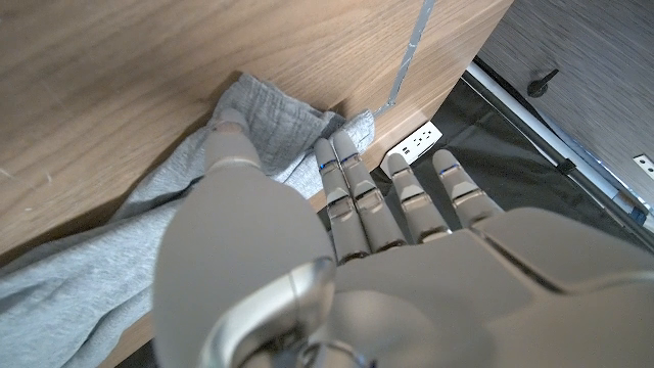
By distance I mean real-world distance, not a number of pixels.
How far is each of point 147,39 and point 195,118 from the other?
46mm

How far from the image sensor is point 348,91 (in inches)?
8.98

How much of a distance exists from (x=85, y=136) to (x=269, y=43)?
0.105 m

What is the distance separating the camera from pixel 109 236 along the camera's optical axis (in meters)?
0.136

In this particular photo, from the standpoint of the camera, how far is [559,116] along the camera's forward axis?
3.934 ft

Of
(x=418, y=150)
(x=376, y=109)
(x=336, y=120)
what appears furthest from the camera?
(x=418, y=150)

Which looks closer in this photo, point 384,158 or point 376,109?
point 376,109

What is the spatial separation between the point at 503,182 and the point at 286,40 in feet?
2.008

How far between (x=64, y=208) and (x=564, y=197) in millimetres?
812

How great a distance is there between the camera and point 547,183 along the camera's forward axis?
54.1cm

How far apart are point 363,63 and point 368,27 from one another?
33mm

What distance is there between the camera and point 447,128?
0.596 metres

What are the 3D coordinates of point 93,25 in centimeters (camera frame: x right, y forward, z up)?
(-8.8, 8.5, 5.9)

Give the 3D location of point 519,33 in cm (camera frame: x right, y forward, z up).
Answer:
(100.6, 118.4, 77.6)

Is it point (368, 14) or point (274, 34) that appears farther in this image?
point (368, 14)

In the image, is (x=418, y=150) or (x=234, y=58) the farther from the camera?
(x=418, y=150)

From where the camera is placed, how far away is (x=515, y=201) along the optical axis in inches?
21.01

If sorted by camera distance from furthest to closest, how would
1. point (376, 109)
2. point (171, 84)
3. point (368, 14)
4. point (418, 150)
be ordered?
point (418, 150) → point (376, 109) → point (368, 14) → point (171, 84)

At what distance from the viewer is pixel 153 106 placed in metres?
0.122

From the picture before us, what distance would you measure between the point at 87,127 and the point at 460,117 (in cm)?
69.5

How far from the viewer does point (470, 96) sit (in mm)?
605

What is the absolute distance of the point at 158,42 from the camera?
0.333ft

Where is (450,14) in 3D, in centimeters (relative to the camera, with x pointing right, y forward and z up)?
(13.2, 24.3, 17.8)
